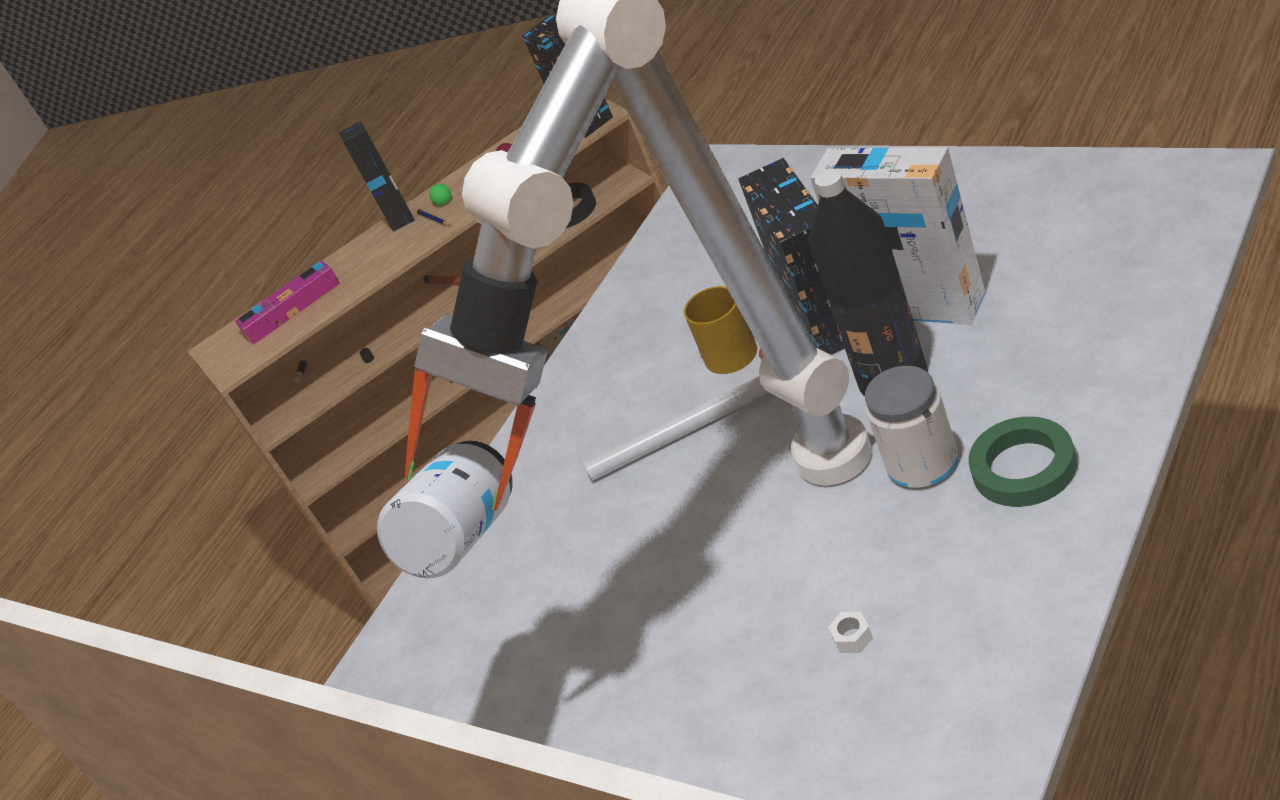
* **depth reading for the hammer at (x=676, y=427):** 1.97 metres
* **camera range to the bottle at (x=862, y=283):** 1.78 metres
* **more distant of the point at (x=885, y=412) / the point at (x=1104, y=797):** the point at (x=1104, y=797)
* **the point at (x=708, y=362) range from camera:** 2.04 metres
